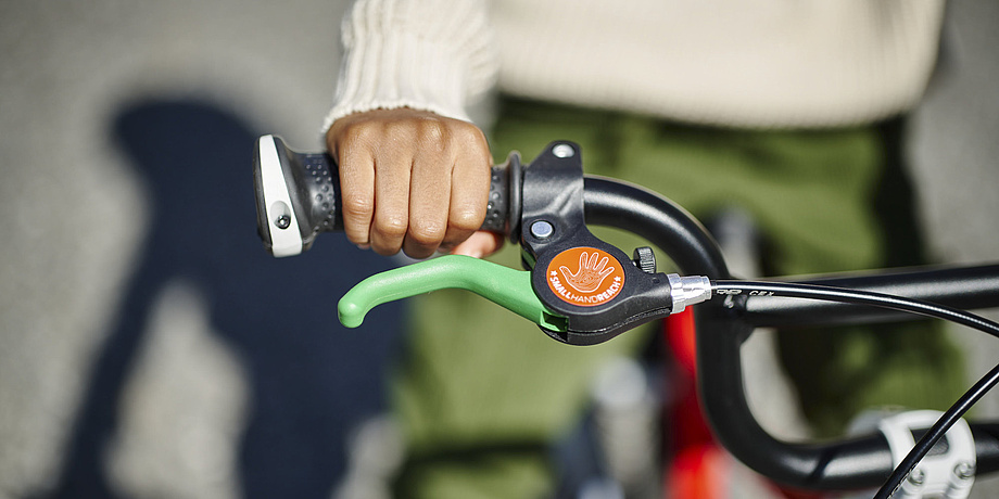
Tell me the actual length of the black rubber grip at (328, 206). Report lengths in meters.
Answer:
0.119 m
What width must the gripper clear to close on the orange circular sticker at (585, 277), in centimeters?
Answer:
3.1 cm
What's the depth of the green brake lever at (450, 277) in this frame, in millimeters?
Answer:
323 mm
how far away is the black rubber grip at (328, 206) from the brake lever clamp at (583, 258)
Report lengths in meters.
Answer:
0.120 m
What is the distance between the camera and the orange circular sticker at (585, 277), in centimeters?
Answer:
31.9 cm
